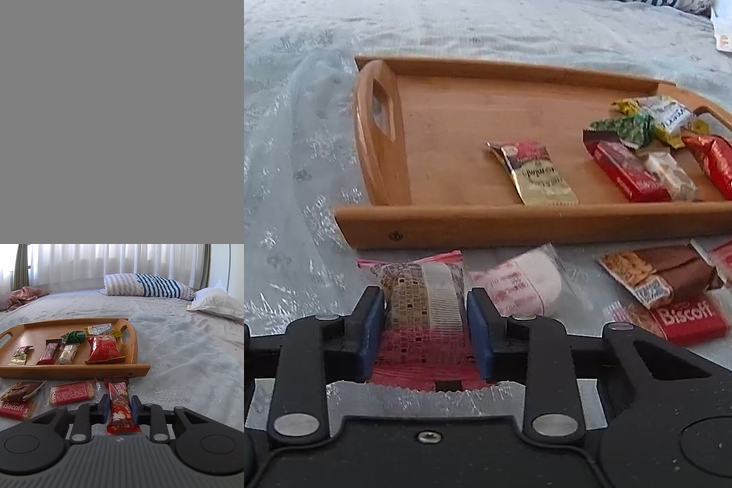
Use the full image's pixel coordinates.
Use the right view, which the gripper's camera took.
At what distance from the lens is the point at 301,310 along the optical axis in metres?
0.192

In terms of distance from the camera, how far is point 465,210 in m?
0.233

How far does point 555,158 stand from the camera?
12.86 inches

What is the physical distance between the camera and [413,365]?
13.6cm

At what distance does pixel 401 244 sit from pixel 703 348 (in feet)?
0.569

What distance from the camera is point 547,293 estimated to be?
0.208 m

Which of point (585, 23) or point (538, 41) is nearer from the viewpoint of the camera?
point (538, 41)

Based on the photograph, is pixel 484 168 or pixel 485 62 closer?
pixel 484 168

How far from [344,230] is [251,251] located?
54 mm

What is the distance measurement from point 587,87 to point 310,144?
1.005 feet

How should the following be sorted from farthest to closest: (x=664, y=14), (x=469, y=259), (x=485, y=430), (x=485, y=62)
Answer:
(x=664, y=14) > (x=485, y=62) > (x=469, y=259) > (x=485, y=430)

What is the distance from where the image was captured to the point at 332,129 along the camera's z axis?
0.320 meters

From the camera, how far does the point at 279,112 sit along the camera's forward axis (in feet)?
0.987

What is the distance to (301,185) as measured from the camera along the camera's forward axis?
0.862 ft

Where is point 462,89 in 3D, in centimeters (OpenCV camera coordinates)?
(-2.2, -14.5, 39.9)

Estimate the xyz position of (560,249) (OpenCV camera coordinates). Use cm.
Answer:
(4.3, 0.3, 25.8)

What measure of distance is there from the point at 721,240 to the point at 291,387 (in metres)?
0.300

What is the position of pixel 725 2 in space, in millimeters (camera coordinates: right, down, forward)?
(860, -788, 1200)

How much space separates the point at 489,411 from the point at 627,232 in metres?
0.147

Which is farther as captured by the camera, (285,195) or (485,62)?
(485,62)

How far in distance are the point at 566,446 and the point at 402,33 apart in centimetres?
58.6

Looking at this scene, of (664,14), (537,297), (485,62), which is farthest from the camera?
(664,14)

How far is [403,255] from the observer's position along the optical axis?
0.773 feet
